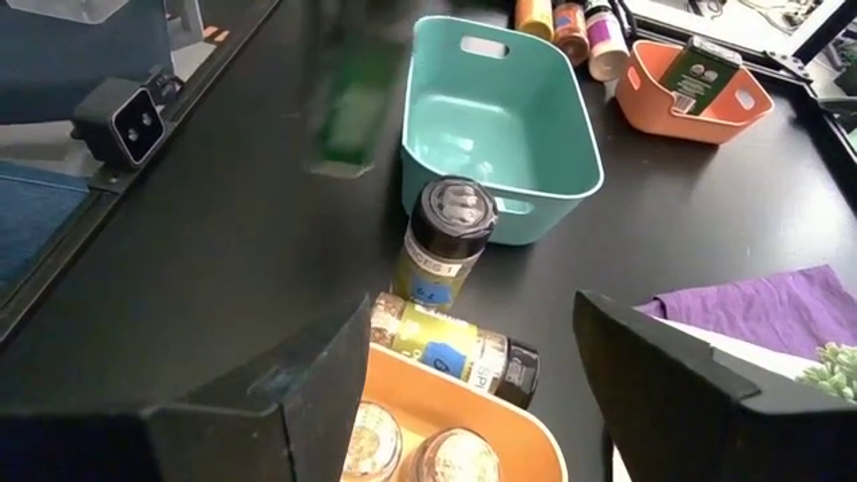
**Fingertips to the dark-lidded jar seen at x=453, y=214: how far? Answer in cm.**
12.2

